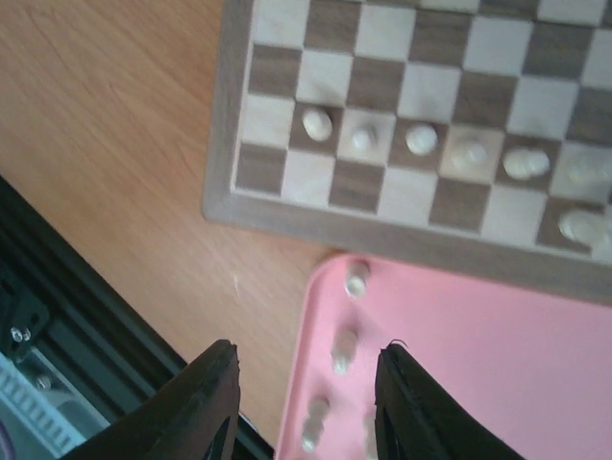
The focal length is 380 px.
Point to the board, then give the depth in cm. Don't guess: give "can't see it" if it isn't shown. x=287, y=213, 24.1cm
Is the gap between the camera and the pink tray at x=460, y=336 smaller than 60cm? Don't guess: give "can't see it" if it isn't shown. yes
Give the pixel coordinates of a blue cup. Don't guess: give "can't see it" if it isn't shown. can't see it
